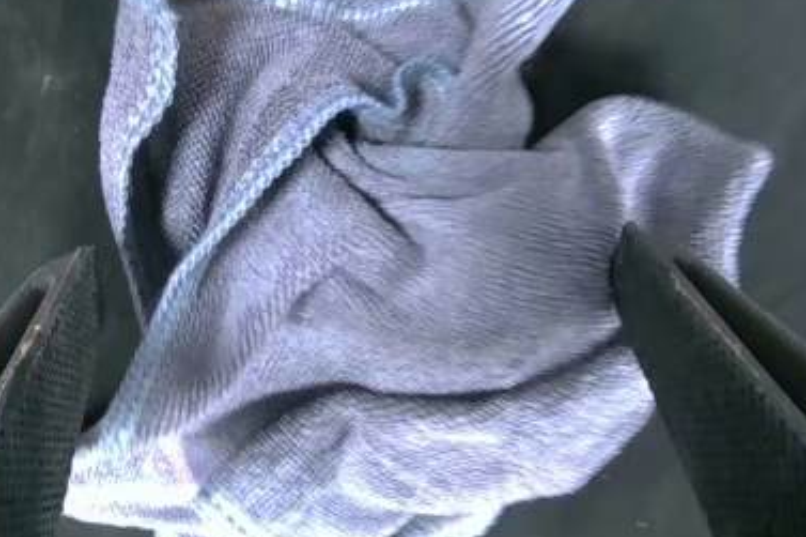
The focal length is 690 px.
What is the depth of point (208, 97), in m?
0.135
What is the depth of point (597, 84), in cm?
16.4
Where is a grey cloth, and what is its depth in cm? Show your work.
Position in the image: (383, 386)
Endpoints: (135, 292), (765, 152)
Size in the image = √((765 - 135)² + (292 - 152)²) = 645 px
Physical size ≈ 12.9 cm
Depth = focal length × physical size / size in the image = 690 × 12.9 / 645 = 13.8 cm
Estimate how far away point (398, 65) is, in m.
0.131
